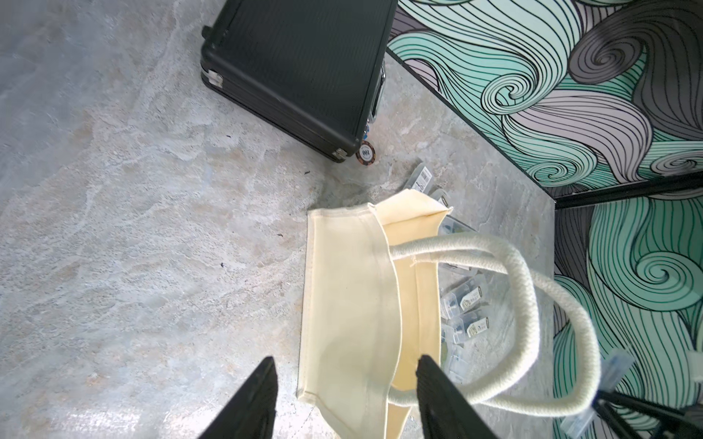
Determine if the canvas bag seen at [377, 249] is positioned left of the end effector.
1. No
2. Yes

1.

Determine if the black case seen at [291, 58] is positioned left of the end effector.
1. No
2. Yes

2.

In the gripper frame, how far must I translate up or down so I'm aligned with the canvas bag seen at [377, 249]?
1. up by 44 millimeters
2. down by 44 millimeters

2.

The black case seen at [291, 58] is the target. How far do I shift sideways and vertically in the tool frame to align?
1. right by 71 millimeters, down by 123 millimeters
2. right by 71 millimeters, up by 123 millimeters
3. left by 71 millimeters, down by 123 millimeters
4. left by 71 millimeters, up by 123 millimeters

4.

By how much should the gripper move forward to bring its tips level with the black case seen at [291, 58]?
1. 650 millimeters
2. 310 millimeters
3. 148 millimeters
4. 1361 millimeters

2.

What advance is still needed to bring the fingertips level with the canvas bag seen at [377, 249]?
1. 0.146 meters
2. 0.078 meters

1.

